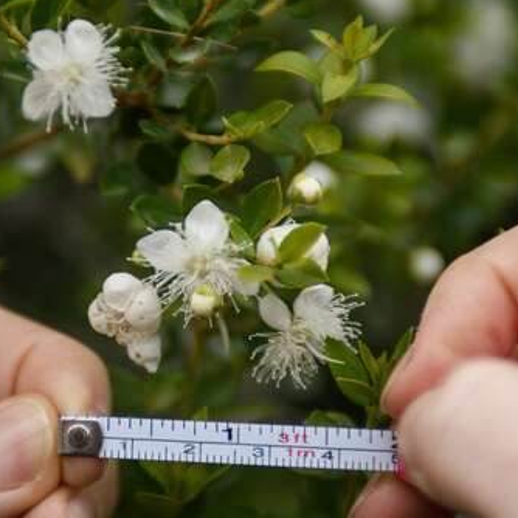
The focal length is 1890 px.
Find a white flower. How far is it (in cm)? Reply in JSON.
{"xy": [196, 258], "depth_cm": 28.1}
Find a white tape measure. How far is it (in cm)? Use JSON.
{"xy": [230, 442], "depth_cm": 28.9}
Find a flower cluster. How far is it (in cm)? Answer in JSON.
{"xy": [219, 279], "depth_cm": 28.1}
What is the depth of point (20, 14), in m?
0.288
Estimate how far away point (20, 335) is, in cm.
31.8
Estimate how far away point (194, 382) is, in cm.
33.0
